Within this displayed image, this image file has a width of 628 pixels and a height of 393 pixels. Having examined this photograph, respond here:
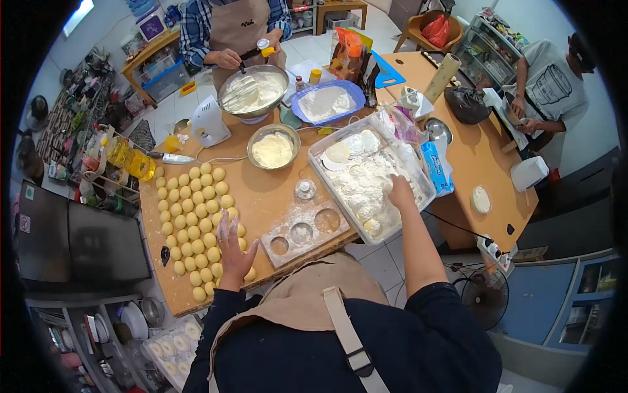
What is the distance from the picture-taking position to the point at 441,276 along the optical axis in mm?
339

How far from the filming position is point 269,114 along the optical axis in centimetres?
71.5

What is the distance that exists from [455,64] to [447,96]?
303mm

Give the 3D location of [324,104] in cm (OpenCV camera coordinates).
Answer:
(2.3, -37.7, 70.2)

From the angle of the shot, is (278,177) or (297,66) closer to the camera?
(278,177)

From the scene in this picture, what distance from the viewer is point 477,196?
24.50 inches

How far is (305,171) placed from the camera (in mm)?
663

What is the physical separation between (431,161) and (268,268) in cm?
63.8

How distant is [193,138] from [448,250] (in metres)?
1.621

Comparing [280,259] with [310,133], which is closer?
[280,259]

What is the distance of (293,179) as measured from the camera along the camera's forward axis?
65.1 cm

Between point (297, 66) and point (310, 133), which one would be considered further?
point (297, 66)

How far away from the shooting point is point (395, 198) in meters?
0.511

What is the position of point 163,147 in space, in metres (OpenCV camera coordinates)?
(-0.669, -0.245, 0.650)

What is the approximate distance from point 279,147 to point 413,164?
470 millimetres

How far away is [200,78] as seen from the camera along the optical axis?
1.709m

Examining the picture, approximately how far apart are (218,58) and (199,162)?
1.308ft

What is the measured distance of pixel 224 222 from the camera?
0.417 metres

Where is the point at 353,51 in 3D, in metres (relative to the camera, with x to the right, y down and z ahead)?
(0.120, -0.524, 0.541)

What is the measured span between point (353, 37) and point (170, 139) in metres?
0.825

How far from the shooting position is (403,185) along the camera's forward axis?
52.2 centimetres
